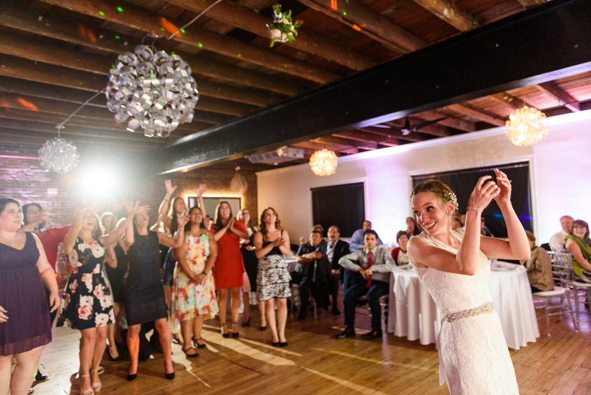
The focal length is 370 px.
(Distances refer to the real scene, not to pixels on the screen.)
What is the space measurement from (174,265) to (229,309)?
2.07 meters

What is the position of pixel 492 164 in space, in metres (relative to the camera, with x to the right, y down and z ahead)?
(3.89, -0.66, 7.30)

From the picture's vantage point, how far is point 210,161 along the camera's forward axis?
543cm

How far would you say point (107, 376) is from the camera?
3838mm

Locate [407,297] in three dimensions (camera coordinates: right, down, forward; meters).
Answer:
(1.38, 1.22, 4.54)

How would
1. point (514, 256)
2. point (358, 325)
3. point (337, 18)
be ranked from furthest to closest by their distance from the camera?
point (358, 325), point (337, 18), point (514, 256)

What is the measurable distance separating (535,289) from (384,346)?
7.54ft

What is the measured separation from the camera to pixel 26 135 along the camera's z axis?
20.0 ft

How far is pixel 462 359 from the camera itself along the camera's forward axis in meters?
1.60

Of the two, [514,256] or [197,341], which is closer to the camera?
[514,256]

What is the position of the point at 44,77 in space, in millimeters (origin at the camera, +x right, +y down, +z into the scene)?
(-2549, -1217, 3750)

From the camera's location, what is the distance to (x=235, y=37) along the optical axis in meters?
3.30

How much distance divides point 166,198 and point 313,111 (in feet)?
6.43

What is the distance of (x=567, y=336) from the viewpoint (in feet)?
14.9

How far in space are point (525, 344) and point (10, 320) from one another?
16.4ft

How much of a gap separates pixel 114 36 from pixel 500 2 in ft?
10.3

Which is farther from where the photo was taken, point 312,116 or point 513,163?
point 513,163

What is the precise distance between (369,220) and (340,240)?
3310 mm

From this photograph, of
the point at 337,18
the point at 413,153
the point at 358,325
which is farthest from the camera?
the point at 413,153

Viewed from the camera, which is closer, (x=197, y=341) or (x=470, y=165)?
(x=197, y=341)

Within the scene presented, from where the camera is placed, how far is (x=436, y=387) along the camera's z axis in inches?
130

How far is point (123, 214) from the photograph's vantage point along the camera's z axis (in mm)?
4992

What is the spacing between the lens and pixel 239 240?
518 centimetres
